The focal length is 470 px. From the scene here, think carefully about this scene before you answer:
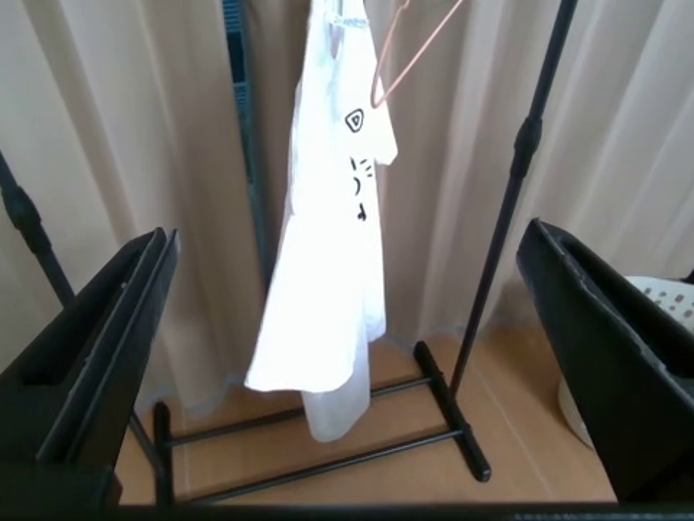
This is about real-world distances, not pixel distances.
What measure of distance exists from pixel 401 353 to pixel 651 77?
35.97 inches

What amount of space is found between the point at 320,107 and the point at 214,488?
1.044 m

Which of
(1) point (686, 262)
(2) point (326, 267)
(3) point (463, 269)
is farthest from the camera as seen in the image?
(1) point (686, 262)

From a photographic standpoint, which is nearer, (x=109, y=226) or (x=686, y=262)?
(x=109, y=226)

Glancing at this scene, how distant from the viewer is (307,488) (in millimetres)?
1148

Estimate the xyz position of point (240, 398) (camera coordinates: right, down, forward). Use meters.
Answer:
(-0.299, 0.389, 1.317)

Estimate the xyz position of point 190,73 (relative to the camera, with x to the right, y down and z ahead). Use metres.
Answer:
(-0.241, -0.289, 0.711)

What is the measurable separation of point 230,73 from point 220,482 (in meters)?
0.955

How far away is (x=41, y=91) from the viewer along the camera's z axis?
651mm

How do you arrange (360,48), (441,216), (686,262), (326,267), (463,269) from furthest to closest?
(686,262)
(463,269)
(441,216)
(360,48)
(326,267)

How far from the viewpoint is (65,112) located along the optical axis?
0.678 m

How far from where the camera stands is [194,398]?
4.003 ft

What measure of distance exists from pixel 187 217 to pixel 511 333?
3.506 ft

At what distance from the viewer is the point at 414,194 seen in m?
1.065

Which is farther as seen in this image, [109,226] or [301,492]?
[301,492]

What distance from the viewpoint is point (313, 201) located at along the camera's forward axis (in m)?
0.422

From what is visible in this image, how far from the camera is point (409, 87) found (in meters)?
0.905

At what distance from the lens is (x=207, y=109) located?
756 millimetres

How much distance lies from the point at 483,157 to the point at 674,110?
43.0 centimetres

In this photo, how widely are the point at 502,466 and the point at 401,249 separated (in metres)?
0.597

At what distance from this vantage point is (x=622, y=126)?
1.053 m

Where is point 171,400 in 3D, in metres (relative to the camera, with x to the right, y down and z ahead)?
(-0.482, 0.383, 1.268)
